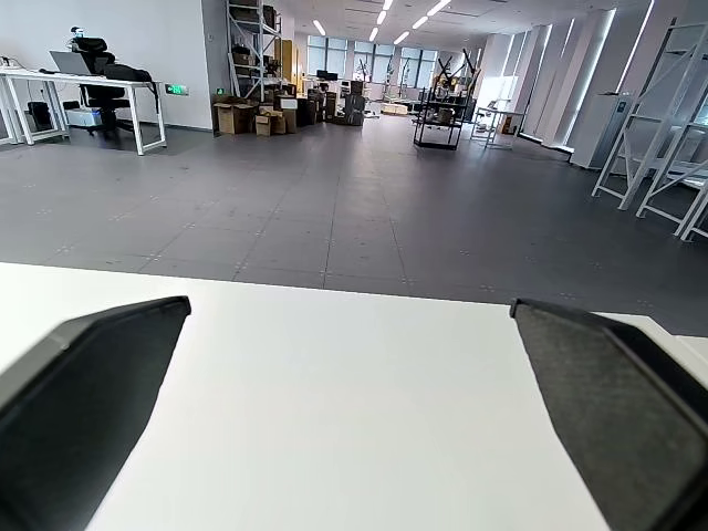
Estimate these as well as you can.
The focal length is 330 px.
Operator: which one closer to camera, point 528,514 or point 262,397? Use a full sentence.
Robot: Of point 528,514 and point 262,397, the shallower in depth is point 528,514.
Operator: which one closer to camera, point 278,471 or point 254,356? Use a full sentence.
Robot: Of point 278,471 and point 254,356, the shallower in depth is point 278,471.
Operator: which one closer to camera, point 158,352 or point 220,337? Use a full sentence.
Robot: Of point 158,352 and point 220,337, the shallower in depth is point 158,352.
Operator: What's the as-the-crow-flies distance from point 254,356 to point 278,471? Use a full sentence.
Robot: Measured point to point, point 254,356 and point 278,471 are 4.9 inches apart.
Operator: Give me the range from the camera to point 250,350. Use a full sentence.
Robot: The depth at point 250,350 is 14.0 inches.
